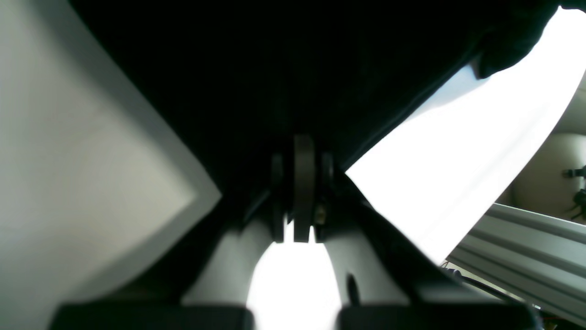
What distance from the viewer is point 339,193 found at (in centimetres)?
8.0

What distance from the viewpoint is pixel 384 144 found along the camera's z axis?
0.472 ft

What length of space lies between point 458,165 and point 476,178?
0.90 inches

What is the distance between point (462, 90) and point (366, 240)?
0.147 m

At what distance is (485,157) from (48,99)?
0.242 metres

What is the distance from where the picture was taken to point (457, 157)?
0.169 m

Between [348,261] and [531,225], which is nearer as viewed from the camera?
[348,261]

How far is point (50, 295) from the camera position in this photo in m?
0.093

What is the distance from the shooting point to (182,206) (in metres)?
0.104

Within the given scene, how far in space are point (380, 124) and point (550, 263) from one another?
0.197 m

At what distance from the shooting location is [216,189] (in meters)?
0.106

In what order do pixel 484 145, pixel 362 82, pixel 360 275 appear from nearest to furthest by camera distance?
pixel 360 275
pixel 362 82
pixel 484 145

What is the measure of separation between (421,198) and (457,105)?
0.212ft

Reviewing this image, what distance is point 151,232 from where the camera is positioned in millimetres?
101

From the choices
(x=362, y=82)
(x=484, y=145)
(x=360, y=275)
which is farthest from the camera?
(x=484, y=145)

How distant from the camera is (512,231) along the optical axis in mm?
225

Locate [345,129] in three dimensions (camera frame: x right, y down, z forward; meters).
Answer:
(0.024, -0.019, 0.125)

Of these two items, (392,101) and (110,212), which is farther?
(392,101)

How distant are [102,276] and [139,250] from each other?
0.055 ft

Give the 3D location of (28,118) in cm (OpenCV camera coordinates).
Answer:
(-8.8, -1.6, 8.0)

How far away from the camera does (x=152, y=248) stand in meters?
0.102

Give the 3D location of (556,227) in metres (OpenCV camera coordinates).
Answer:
(0.224, 0.052, 0.211)

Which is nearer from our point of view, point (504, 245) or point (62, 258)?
point (62, 258)
